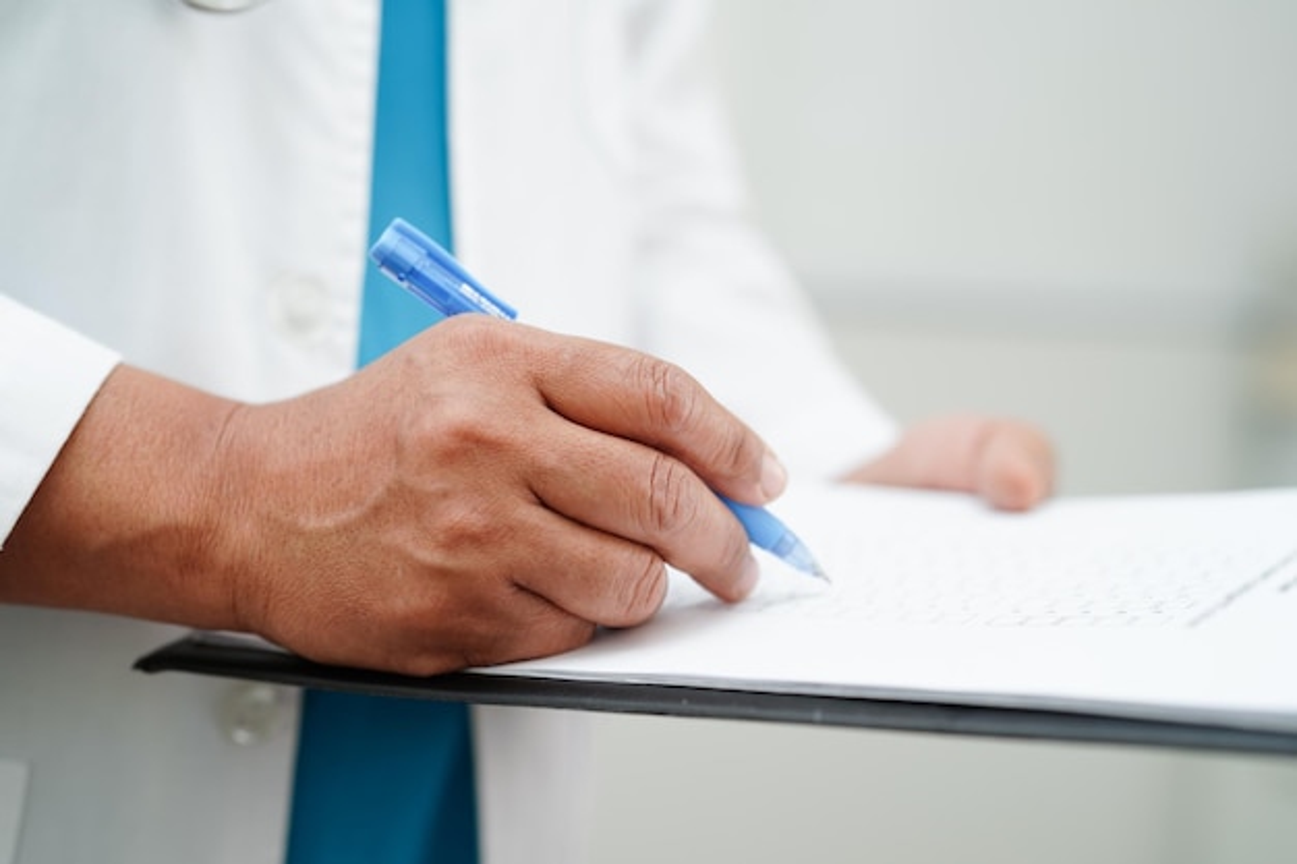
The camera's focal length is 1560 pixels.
longest dimension the blue pen near (477, 299)
Measure in centimetres. Round it.
I'd say 13cm.
